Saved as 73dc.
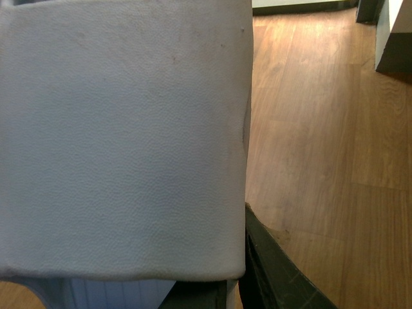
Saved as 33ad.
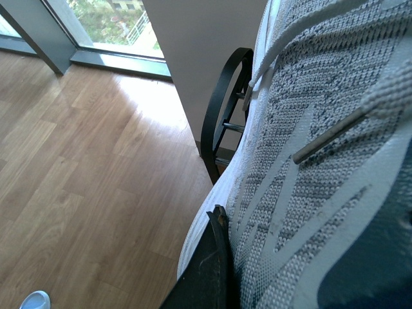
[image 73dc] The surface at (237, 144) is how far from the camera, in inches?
~2.8 inches
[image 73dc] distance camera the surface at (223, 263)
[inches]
~2.6 inches
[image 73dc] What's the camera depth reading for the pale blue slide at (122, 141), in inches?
~2.3 inches
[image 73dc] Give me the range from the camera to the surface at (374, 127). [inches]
~23.2 inches
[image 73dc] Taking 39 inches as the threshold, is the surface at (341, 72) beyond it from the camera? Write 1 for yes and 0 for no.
0
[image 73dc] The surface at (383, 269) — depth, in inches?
~16.9 inches
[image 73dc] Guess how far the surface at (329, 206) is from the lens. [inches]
~19.7 inches
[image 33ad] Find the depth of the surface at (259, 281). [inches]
~2.5 inches
